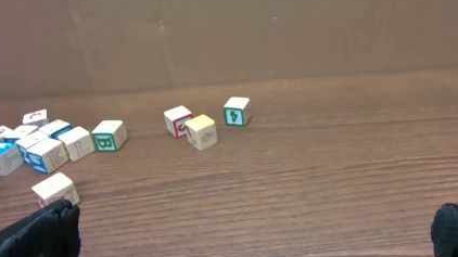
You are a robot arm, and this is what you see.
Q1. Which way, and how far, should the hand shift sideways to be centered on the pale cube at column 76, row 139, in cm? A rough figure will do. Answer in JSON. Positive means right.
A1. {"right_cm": -24}

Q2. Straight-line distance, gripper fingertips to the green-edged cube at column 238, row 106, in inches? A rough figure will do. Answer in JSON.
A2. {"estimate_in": 16}

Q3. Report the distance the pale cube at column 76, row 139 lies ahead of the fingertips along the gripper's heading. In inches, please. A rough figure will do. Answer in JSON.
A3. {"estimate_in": 12}

